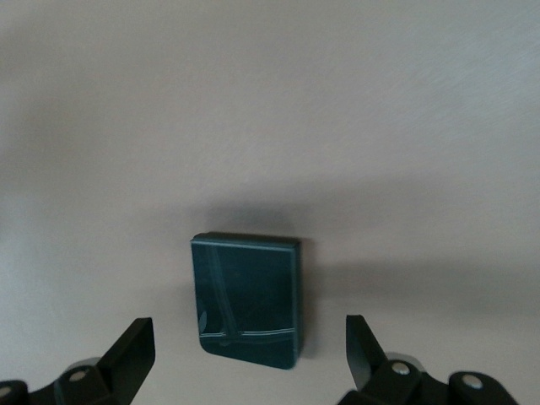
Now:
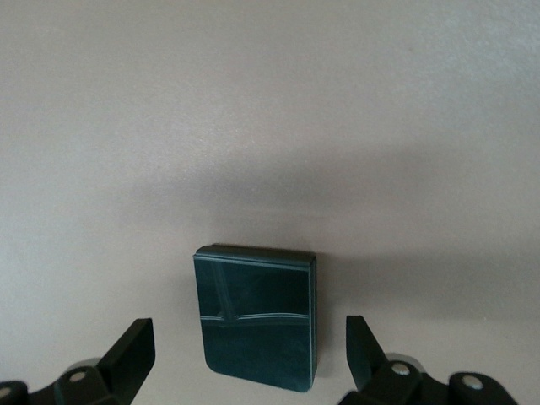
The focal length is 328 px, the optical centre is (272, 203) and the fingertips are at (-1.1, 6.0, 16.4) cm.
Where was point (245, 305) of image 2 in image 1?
[237, 286]
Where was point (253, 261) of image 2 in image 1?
[243, 244]
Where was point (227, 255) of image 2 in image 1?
[221, 239]
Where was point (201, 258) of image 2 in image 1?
[197, 243]
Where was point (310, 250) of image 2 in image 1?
[296, 236]
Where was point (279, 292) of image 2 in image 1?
[266, 273]
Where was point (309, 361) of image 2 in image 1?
[293, 339]
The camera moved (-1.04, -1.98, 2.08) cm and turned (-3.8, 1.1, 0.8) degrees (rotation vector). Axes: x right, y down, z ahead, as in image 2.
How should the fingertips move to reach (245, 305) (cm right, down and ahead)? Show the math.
Match in image 1: (237, 286)
Lens distortion: small
Without the rotation = (237, 286) rotated by (3.8, -1.1, -0.8) degrees = (232, 264)
Disparity in y = 264 − 305 = -41 px
Pixels from centre = 264 − 203 = 61 px
Depth = (focal length × move down − pixels from centre × move ahead) ÷ disparity = (328 × (-1.98) − 61 × 2.08) ÷ (-41) = (-649.44 − 126.88) ÷ (-41) = -776.32 ÷ (-41) = 18.9 cm
Right of the camera = (x − centre x) × depth ÷ focal length = (245 − 272) × 18.9 ÷ 328 = -1.6 cm
Down from the camera = (y − centre y) × depth ÷ focal length = (305 − 203) × 18.9 ÷ 328 = 5.9 cm
Offset = (right, down, depth) − fingertips = (-1.6, 5.9, 18.9) − (-1.1, 6.0, 16.4) = (-0.5, -0.1, 2.5) cm
Would the fingertips close on that exact spot? no
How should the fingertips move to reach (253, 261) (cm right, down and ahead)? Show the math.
Match in image 1: (243, 244)
Lens distortion: small
Without the rotation = (243, 244) rotated by (3.8, -1.1, -0.8) degrees = (237, 223)
Disparity in y = 223 − 261 = -38 px
Pixels from centre = 223 − 203 = 20 px
Depth = (focal length × move down − pixels from centre × move ahead) ÷ disparity = (328 × (-1.98) − 20 × 2.08) ÷ (-38) = (-649.44 − 41.6) ÷ (-38) = -691.04 ÷ (-38) = 18.2 cm
Right of the camera = (x − centre x) × depth ÷ focal length = (253 − 272) × 18.2 ÷ 328 = -1.1 cm
Down from the camera = (y − centre y) × depth ÷ focal length = (261 − 203) × 18.2 ÷ 328 = 3.2 cm
Offset = (right, down, depth) − fingertips = (-1.1, 3.2, 18.2) − (-1.1, 6.0, 16.4) = (0.0, -2.8, 1.8) cm
Would the fingertips close on that exact spot? no
